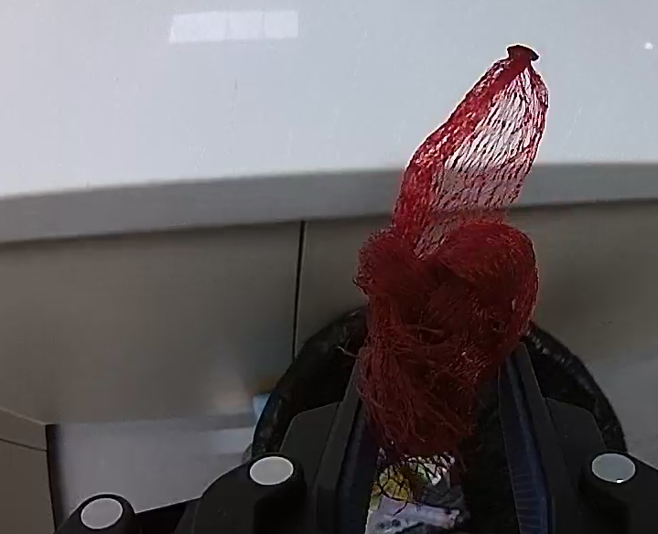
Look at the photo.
Prompt: Need the closer of the spot at (44, 139) and the spot at (463, 260) to the camera.
Response: The spot at (463, 260).

Prompt: does the spot at (52, 392) sit closer to the lens than the spot at (56, 259) does
Write 1 for yes and 0 for no.
Response: 0

Prompt: Depth of the spot at (555, 302) minus depth of the spot at (640, 97), in m?
Response: Approximately 0.258 m.

Prompt: Would you say the spot at (2, 459) lies more than 0.33 m from where the camera is? Write 1 for yes and 0 for no.
Response: 1

